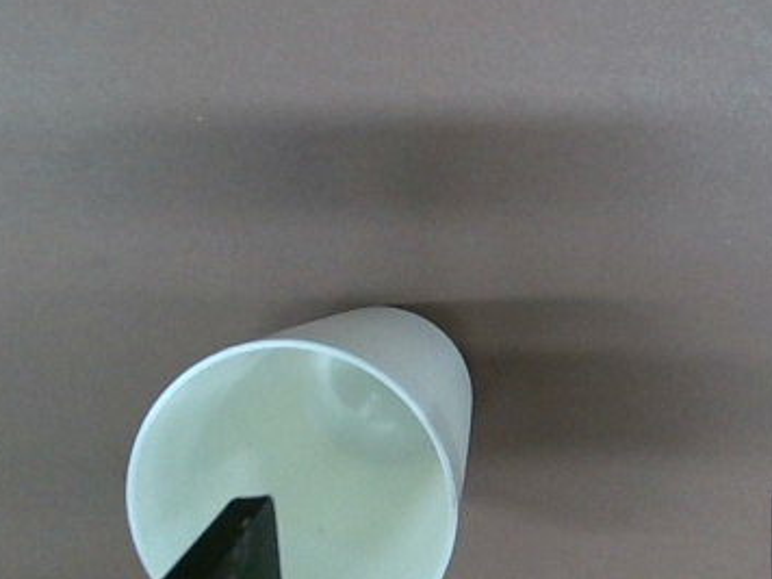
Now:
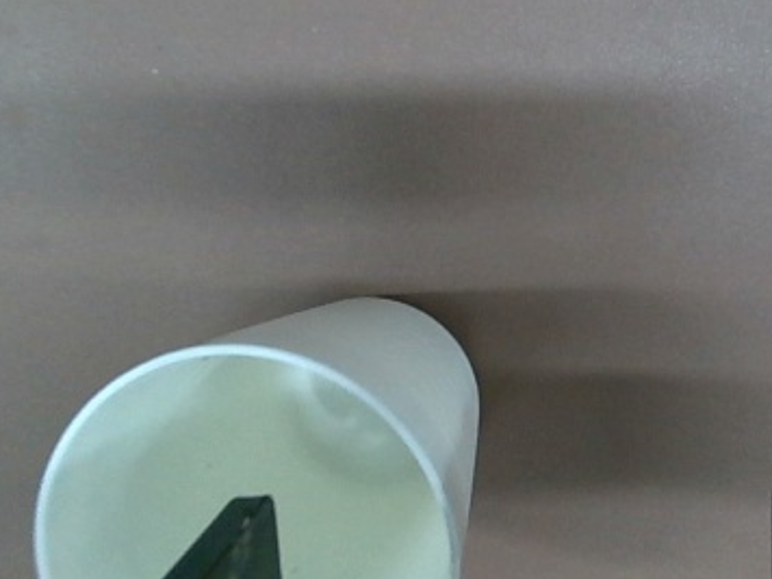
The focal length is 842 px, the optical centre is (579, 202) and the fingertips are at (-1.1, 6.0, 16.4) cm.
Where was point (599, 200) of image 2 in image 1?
[574, 222]
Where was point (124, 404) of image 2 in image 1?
[192, 392]
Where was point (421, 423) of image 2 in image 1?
[431, 410]
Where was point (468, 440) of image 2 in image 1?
[463, 429]
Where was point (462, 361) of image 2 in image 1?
[460, 363]
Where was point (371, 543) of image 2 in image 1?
[384, 508]
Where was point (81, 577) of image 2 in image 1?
[161, 537]
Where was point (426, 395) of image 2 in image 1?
[434, 388]
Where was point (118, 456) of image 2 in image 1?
[186, 435]
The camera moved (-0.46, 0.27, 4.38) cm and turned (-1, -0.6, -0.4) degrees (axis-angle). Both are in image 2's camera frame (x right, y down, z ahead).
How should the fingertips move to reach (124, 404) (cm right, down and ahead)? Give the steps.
Same point in image 1: (192, 392)
Lens distortion: small
Corrected for the turn = (192, 392) rotated by (1, 0.6, 0.4) degrees = (203, 373)
Disparity in x = 203 - 124 = 79 px
Pixels from centre = 203 - 579 = -376 px
Depth = (focal length * move right - pixels from centre * move ahead) / disparity = (842 * (-0.46) - (-376) * 4.38) / 79 = (-387.32 - (-1646.88)) / 79 = 1259.56 / 79 = 15.9 cm
Right of the camera = (x - centre x) * depth / focal length = (124 - 579) * 15.9 / 842 = -8.6 cm
Down from the camera = (y - centre y) * depth / focal length = (404 - 202) * 15.9 / 842 = 3.8 cm
Offset = (right, down, depth) - fingertips = (-8.6, 3.8, 15.9) - (-1.1, 6.0, 16.4) = (-7.5, -2.2, -0.5) cm
If I closed now, would that point be between the fingertips? no
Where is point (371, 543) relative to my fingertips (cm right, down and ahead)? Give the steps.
Same point in image 1: (384, 508)
Lens distortion: small
Corrected for the turn = (384, 508) rotated by (1, 0.6, 0.4) degrees = (392, 489)
Disparity in y = 489 - 543 = -54 px
Pixels from centre = 489 - 202 = 287 px
Depth = (focal length * move down - pixels from centre * move ahead) / disparity = (842 * 0.27 - 287 * 4.38) / (-54) = (227.34 - 1257.06) / (-54) = -1029.72 / (-54) = 19.1 cm
Right of the camera = (x - centre x) * depth / focal length = (371 - 579) * 19.1 / 842 = -4.7 cm
Down from the camera = (y - centre y) * depth / focal length = (543 - 202) * 19.1 / 842 = 7.7 cm
Offset = (right, down, depth) - fingertips = (-4.7, 7.7, 19.1) - (-1.1, 6.0, 16.4) = (-3.6, 1.7, 2.7) cm
If I closed now, would that point be between the fingertips? no
